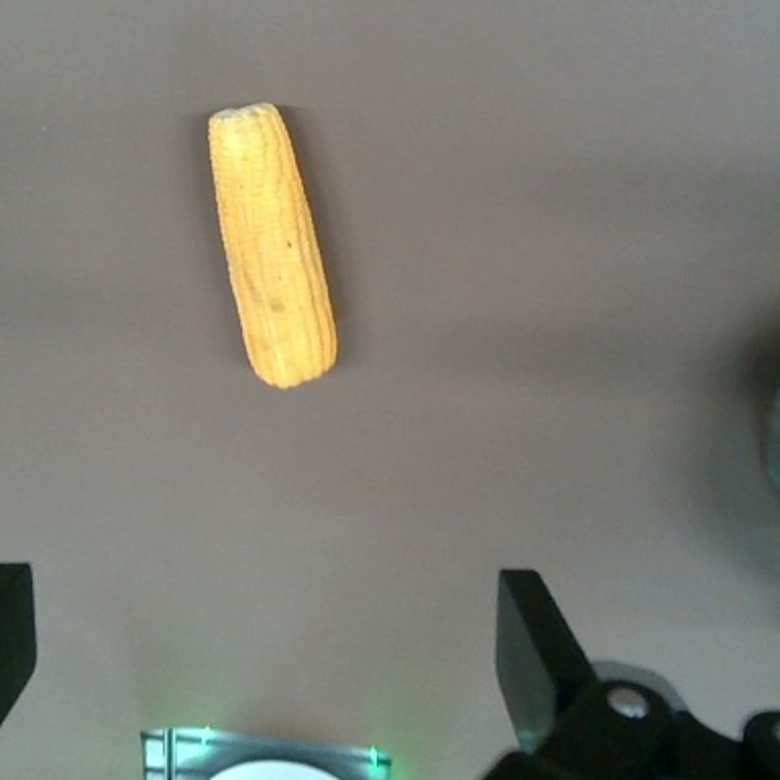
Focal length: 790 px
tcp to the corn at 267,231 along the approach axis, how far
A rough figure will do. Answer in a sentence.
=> The forward offset of the corn at 267,231 from the gripper's fingertips along the tool axis is 248 mm.
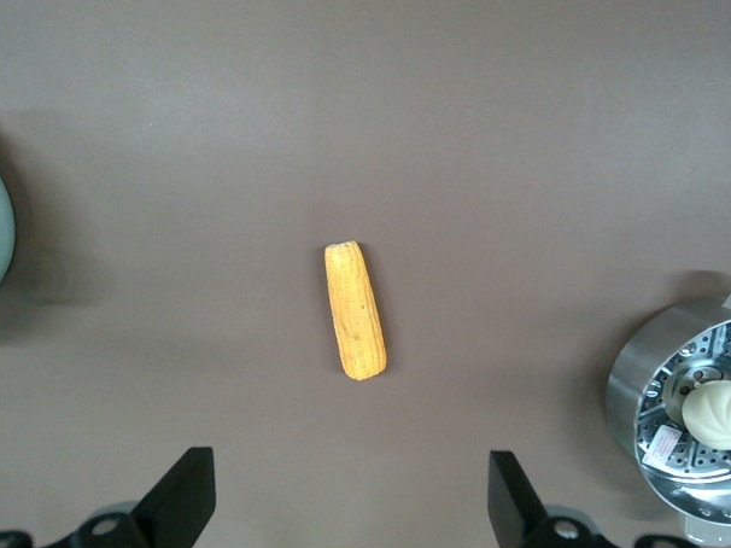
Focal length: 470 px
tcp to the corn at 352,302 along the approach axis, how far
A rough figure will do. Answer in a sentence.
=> The forward offset of the corn at 352,302 from the gripper's fingertips along the tool axis is 338 mm.
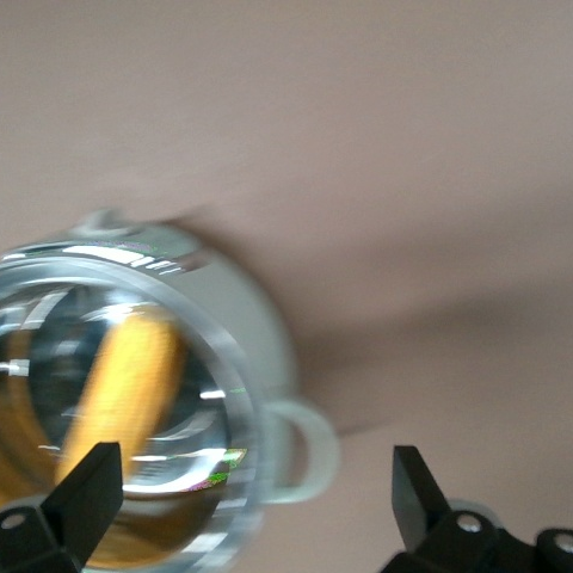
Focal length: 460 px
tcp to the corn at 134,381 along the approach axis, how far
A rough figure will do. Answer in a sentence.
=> The forward offset of the corn at 134,381 from the gripper's fingertips along the tool axis is 160 mm.
